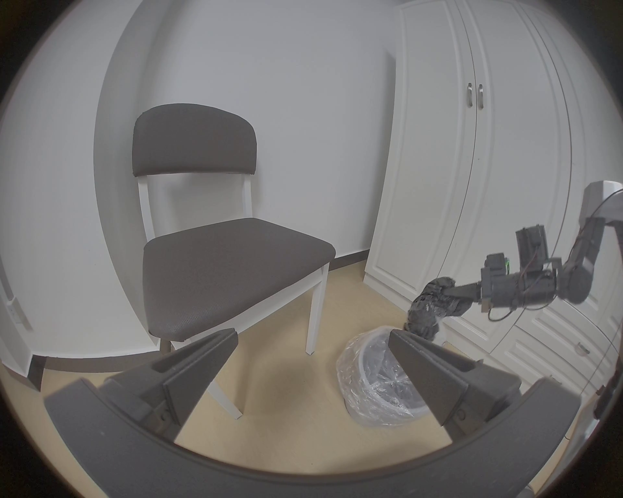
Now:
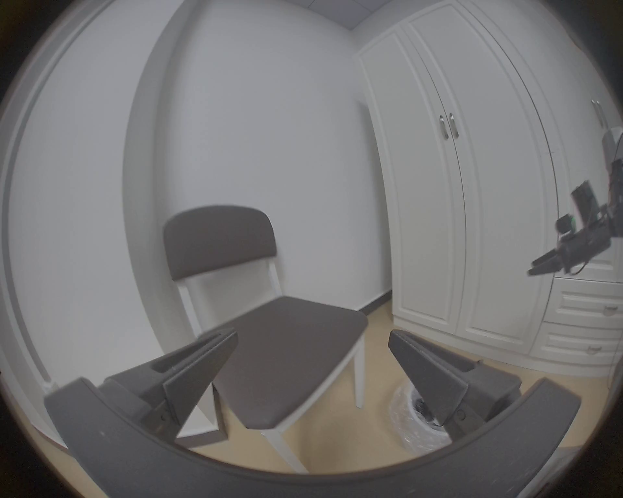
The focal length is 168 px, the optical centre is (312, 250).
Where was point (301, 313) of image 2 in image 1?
[264, 232]
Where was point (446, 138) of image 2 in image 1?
[469, 106]
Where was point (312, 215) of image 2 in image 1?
[305, 144]
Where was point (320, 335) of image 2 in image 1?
[276, 254]
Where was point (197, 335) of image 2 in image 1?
[149, 240]
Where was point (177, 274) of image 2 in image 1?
[139, 168]
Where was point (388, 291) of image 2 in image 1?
[367, 249]
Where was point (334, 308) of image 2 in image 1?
[301, 235]
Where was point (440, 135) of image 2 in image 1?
[464, 101]
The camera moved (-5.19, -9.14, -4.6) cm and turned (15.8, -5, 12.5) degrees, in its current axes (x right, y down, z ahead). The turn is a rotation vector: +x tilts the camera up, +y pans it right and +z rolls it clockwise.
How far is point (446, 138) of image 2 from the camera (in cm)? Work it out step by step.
Match in image 1: (469, 106)
Lens distortion: too large to triangulate
Depth by eye ~ 50.9 cm
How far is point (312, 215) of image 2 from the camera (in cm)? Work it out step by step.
Match in image 1: (305, 144)
Lens distortion: too large to triangulate
Depth by eye ~ 85.8 cm
